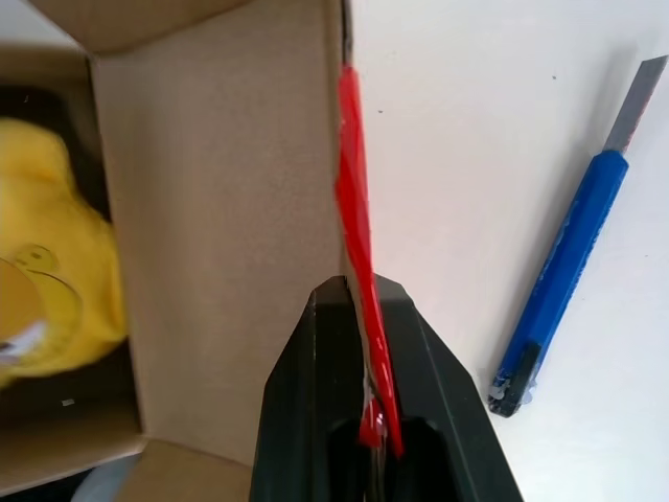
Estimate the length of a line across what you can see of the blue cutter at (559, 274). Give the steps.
Actual span ≈ 17.5 cm
Endpoints: (500, 416), (651, 58)
Span in pixels = √((651 − 500)² + (416 − 58)²) = 389 px
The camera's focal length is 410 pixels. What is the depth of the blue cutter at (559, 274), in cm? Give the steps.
Distance = focal length × actual span ÷ span in pixels = 410 × 17.5 ÷ 389 = 18.4 cm
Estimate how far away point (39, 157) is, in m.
0.142
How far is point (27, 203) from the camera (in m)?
0.142
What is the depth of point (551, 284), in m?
0.185
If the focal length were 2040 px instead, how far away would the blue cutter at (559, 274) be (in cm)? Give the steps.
Distance = focal length × actual span ÷ span in pixels = 2040 × 17.5 ÷ 389 = 91.8 cm
